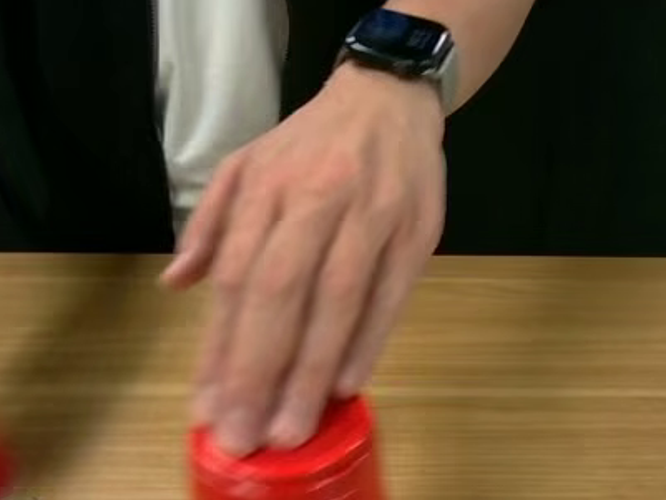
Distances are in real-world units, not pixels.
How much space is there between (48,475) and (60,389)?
89mm

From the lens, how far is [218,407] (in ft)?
0.69

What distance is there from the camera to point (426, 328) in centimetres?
50.1

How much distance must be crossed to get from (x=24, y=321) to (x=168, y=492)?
0.26 metres

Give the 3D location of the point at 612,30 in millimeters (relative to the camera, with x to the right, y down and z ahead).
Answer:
(347, -273, 807)

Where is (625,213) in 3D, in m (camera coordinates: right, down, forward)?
(0.414, -0.052, 0.900)

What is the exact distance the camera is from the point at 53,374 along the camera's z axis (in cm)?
45.3

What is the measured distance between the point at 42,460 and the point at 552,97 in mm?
711

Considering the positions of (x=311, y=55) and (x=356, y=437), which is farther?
(x=311, y=55)

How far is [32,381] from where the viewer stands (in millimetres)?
447

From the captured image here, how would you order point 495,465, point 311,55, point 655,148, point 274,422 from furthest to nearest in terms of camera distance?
point 655,148, point 311,55, point 495,465, point 274,422

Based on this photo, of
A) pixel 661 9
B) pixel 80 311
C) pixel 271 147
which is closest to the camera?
pixel 271 147

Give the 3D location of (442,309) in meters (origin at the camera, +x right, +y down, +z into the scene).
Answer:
(0.091, 0.050, 0.528)

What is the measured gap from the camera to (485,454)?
360 mm

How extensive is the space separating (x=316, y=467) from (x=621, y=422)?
26.1 centimetres

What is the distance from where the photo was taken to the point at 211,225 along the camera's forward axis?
261mm

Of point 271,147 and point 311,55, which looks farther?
point 311,55

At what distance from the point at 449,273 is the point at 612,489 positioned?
0.29 meters

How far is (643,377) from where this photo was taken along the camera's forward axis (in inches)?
16.80

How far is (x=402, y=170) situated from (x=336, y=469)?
116 millimetres

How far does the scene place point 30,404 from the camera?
42.1 centimetres

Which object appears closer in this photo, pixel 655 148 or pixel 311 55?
pixel 311 55

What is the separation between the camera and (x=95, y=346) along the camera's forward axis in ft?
1.60
